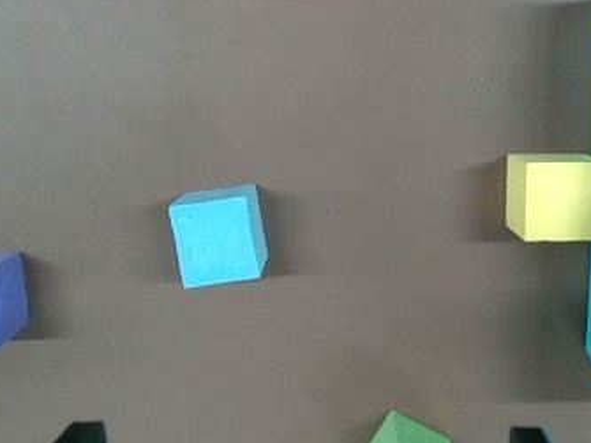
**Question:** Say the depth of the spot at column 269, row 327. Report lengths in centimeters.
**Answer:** 58.1 centimeters

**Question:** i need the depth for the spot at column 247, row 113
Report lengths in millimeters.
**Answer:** 545 millimeters

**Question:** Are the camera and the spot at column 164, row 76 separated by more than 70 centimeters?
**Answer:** no

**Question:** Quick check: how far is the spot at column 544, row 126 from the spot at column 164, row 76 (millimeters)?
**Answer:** 305 millimeters

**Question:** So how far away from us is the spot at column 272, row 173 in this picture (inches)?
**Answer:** 21.8 inches

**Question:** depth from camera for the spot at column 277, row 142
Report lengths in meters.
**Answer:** 0.548 meters

